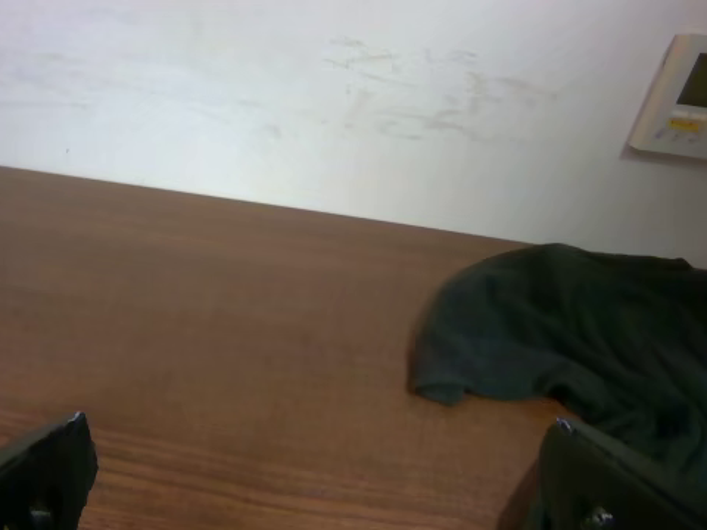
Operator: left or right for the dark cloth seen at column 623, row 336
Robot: Right.
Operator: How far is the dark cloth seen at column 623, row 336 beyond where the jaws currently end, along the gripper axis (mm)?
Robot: 278 mm.
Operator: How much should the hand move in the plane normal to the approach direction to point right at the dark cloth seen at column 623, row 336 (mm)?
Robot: Right: 264 mm, then down: 157 mm.
